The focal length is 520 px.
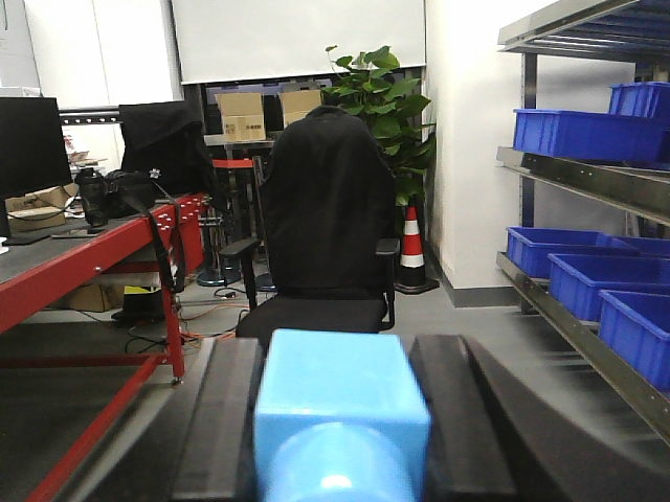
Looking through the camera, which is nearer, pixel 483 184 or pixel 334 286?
pixel 334 286

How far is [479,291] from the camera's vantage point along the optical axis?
281.4cm

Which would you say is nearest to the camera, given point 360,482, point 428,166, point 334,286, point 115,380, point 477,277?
point 360,482

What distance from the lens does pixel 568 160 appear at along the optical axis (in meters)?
1.796

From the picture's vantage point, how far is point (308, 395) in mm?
83

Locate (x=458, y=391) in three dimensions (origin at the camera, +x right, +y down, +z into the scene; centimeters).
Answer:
(2.1, 2.7, 9.0)

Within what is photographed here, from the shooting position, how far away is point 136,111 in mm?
2339

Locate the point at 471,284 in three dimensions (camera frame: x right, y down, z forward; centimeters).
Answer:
(75.0, 27.7, 281.5)

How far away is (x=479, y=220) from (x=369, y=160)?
113.3 cm

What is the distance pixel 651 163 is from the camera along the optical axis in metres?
1.905

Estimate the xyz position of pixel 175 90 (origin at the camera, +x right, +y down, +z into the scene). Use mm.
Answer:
(-1106, -1009, 3645)

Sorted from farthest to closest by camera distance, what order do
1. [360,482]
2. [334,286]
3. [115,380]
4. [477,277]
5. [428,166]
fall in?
1. [428,166]
2. [477,277]
3. [115,380]
4. [334,286]
5. [360,482]

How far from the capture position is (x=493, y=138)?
8.597 feet

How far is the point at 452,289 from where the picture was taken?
9.407 ft

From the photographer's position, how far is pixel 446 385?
0.091 m

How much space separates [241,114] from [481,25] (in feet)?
4.926

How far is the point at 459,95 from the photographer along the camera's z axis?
2607mm

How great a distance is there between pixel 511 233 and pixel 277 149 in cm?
129.0

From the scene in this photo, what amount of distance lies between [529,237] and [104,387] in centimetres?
204.1

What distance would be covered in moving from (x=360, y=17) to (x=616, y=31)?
6.054ft

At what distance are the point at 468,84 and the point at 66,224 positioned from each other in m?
1.928
